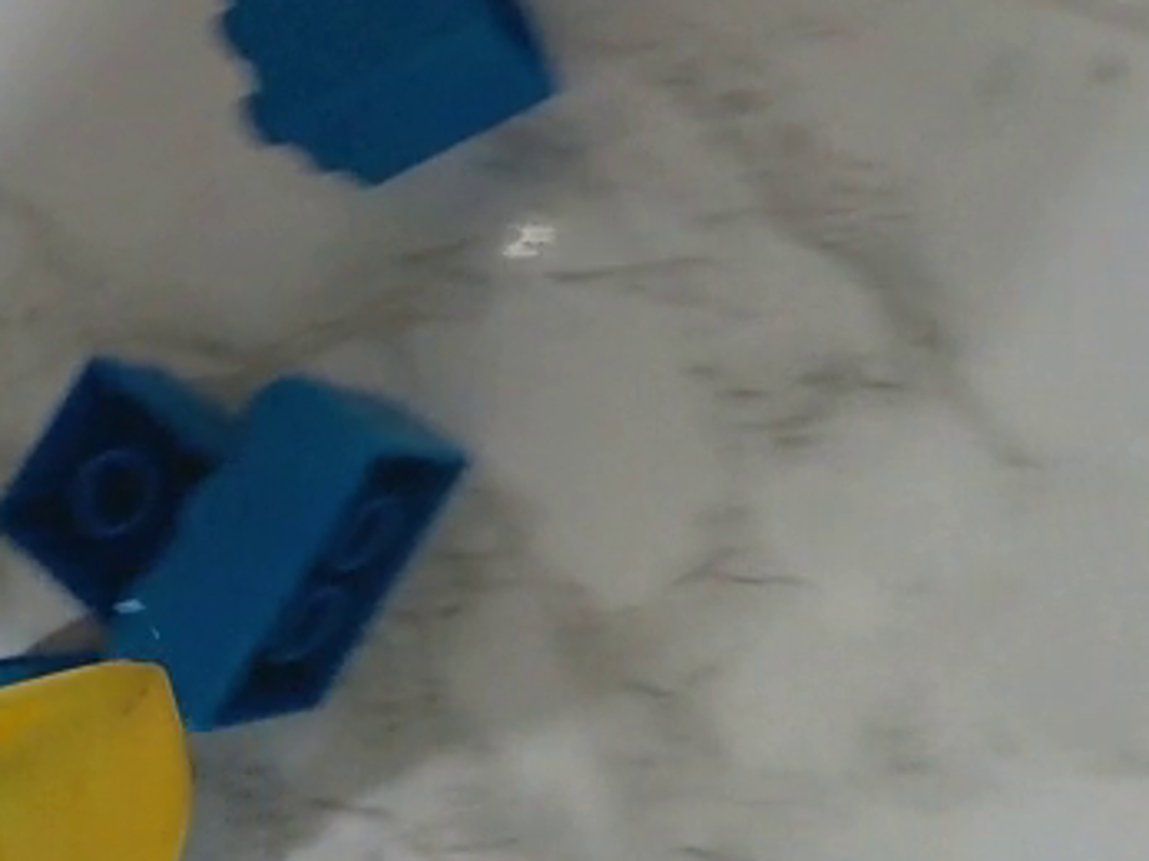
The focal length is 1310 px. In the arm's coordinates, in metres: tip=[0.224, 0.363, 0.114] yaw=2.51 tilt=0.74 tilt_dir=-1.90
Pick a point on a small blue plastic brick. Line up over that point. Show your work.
Small blue plastic brick: at (382, 28)
Spot straight below the gripper: (898, 674)
Offset right in the image ≈ -0.069 m
Offset up in the image ≈ 0.093 m
Image right, in the arm's axes = (cos(yaw), sin(yaw)) = (cos(2.51), sin(2.51)) = (-0.807, 0.590)
Image up, in the arm's axes = (-sin(yaw), cos(yaw)) = (-0.590, -0.807)
Move = offset right · image right + offset up · image up = -0.069 · (-0.807, 0.590) + 0.093 · (-0.590, -0.807) = (0.001, -0.116) m
Target = tip + move = (0.224, 0.363) + (0.001, -0.116) = (0.225, 0.247) m
Distance to move = √(0.001² + (-0.116)²) = 0.116 m
Already lined up (within 0.02 m)? 0.116 ≥ 0.02, so no
